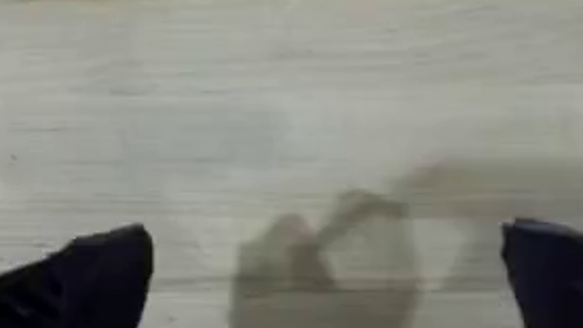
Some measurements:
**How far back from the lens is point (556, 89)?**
33.8 cm.

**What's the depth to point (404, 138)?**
34.4 cm.

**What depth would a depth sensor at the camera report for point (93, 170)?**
36.1 cm.

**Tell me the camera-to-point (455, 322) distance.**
33.4 cm.

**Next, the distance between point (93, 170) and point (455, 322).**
17.8 cm.

